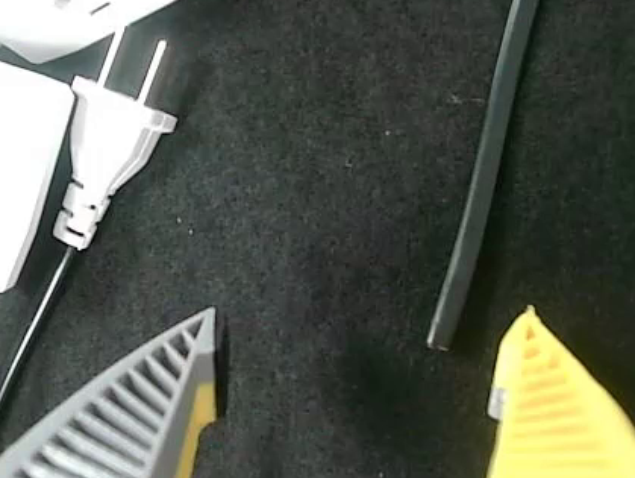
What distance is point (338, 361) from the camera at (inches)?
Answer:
The depth is 5.8in.
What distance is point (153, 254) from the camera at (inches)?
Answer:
The depth is 6.5in.
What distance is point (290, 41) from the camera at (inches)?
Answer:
The depth is 6.3in.
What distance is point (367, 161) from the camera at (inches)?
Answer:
The depth is 5.9in.
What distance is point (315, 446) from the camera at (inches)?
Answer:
The depth is 5.8in.
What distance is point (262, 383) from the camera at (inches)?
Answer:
The depth is 6.0in.
